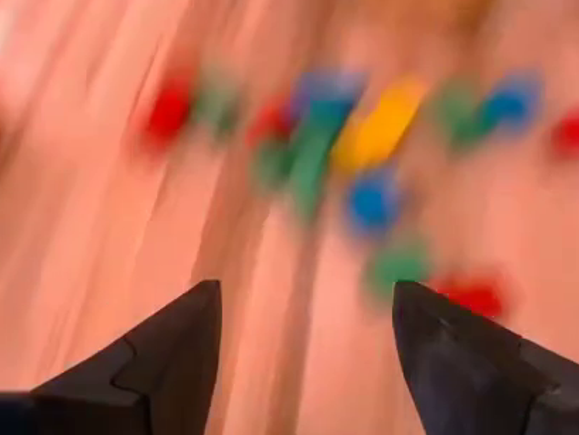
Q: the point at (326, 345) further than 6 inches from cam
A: yes
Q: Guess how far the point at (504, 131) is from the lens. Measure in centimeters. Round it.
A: about 38 centimeters
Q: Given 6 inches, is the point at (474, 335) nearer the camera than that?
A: yes
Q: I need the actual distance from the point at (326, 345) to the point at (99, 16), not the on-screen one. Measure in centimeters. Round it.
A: about 40 centimeters
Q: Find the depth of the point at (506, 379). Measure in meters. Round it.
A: about 0.07 meters
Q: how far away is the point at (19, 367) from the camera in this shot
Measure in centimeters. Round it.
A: about 30 centimeters
